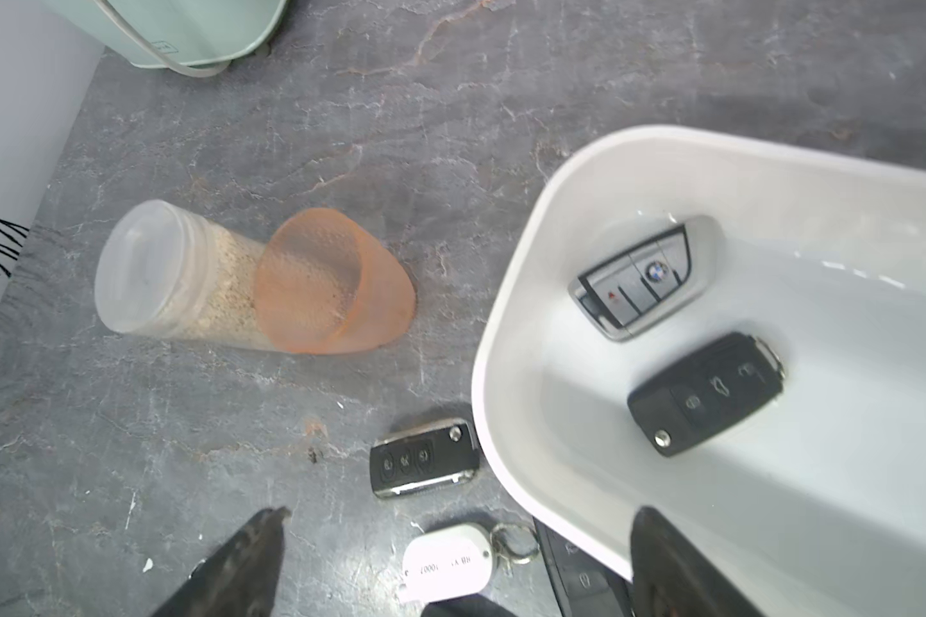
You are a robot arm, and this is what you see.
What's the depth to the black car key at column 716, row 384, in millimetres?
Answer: 198 millimeters.
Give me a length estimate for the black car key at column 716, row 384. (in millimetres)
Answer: 66 millimeters.
